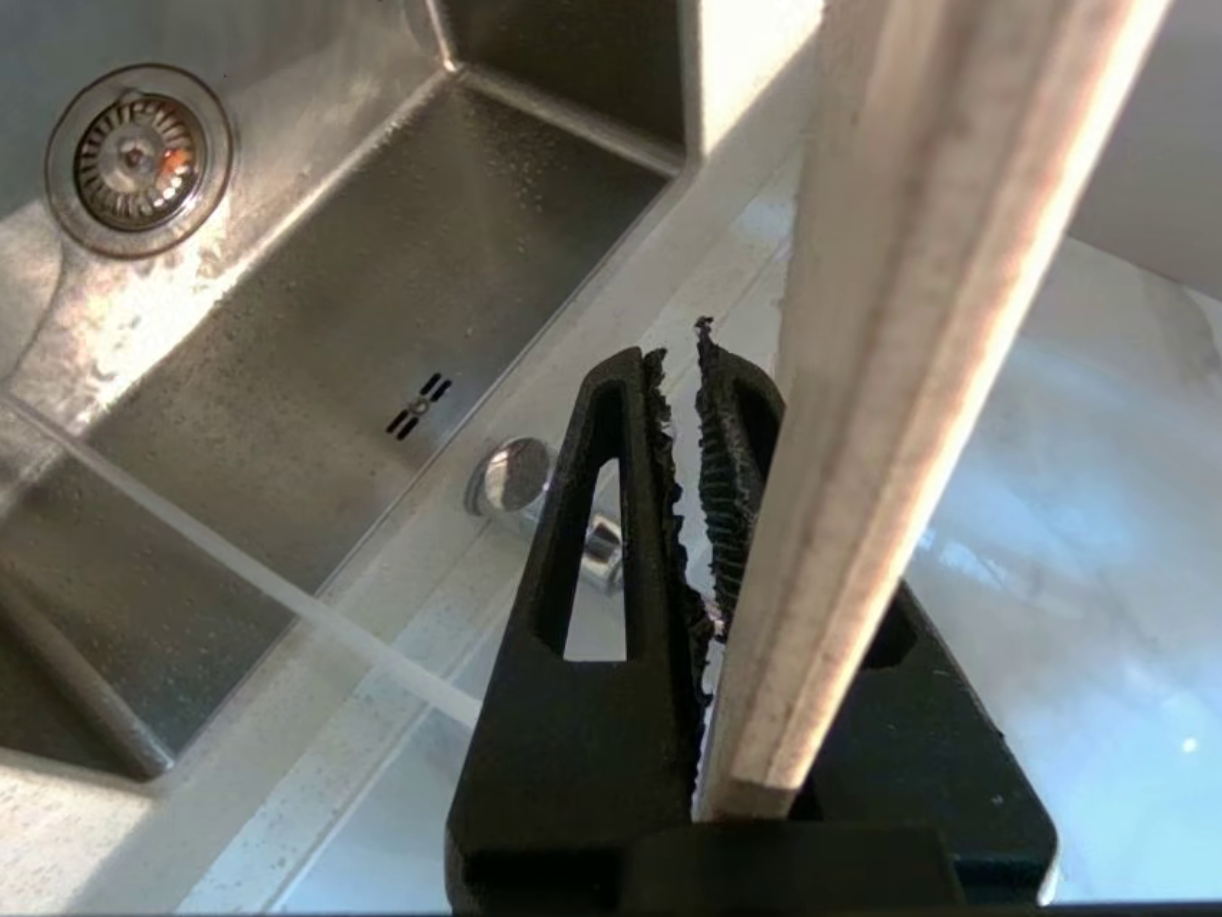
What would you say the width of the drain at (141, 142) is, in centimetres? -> approx. 10.9 centimetres
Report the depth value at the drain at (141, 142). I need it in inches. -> approx. 20.9 inches
